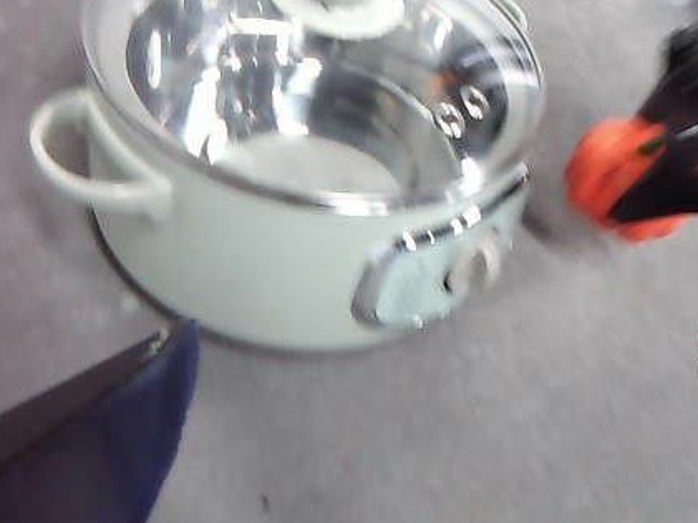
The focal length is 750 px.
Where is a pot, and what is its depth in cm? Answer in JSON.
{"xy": [302, 221], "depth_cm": 33.4}
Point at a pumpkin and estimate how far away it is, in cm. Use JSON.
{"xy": [625, 176], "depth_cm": 46.2}
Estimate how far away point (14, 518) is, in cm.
8.4
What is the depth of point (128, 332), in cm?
41.7
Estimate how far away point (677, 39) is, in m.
0.47
